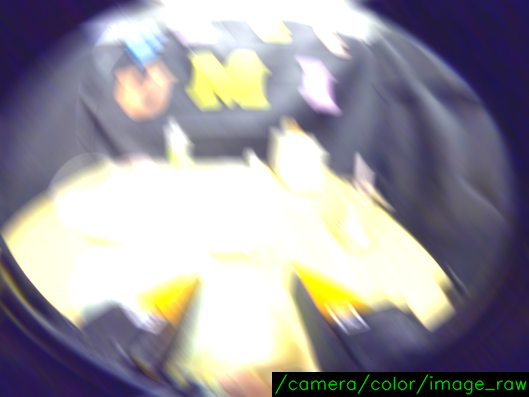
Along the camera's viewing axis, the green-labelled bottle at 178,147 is fifty-six centimetres out.
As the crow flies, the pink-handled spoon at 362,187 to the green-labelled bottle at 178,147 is fifty-eight centimetres.
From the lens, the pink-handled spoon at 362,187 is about thirty centimetres away.
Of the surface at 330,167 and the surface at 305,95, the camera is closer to the surface at 305,95.
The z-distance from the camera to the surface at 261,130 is seventy-nine centimetres.
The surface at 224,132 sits seventy-seven centimetres from the camera.
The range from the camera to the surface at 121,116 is sixty-one centimetres.
